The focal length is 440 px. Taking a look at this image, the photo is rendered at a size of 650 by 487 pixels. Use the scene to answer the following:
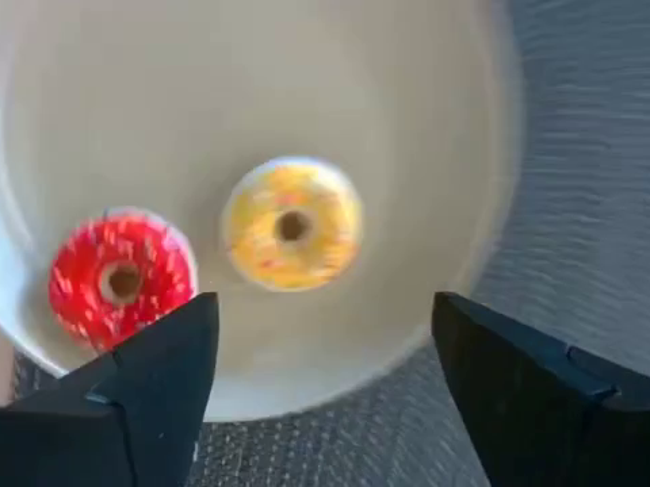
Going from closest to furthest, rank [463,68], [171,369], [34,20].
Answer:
[171,369] → [34,20] → [463,68]

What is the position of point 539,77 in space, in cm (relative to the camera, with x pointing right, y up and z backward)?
(9.1, 7.1, -19.5)

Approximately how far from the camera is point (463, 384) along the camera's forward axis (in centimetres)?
9.4

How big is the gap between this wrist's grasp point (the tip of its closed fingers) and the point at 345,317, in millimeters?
73

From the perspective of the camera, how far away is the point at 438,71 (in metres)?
0.167

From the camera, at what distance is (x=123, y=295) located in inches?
5.56

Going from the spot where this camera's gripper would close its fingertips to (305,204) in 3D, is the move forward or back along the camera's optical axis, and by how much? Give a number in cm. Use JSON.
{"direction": "forward", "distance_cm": 4.5}

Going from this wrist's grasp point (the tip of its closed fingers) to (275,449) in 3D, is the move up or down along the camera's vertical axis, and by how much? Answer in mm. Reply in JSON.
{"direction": "down", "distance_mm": 71}

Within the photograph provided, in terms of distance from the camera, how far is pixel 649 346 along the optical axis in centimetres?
23.0

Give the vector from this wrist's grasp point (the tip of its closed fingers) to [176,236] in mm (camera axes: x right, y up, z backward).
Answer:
(-53, 21, -38)

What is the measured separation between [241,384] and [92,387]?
0.382ft

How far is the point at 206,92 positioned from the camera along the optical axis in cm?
15.8

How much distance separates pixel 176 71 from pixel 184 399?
0.120 meters

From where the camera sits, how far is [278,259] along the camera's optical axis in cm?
15.6

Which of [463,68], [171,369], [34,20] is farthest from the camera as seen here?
[463,68]

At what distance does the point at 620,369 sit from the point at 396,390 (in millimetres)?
138

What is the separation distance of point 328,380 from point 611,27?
0.637ft

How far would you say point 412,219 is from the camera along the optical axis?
0.575 feet

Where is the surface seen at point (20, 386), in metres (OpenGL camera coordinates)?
(-0.118, -0.056, -0.162)

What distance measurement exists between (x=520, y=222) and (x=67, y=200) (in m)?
0.186

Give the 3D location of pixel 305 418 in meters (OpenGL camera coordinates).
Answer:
(-0.009, -0.076, -0.191)

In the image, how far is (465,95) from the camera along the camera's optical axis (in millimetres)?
168

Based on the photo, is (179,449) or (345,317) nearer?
(179,449)

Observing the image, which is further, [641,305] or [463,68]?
[641,305]

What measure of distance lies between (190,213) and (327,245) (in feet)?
0.174

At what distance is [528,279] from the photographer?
208 millimetres

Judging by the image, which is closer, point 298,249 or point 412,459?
point 298,249
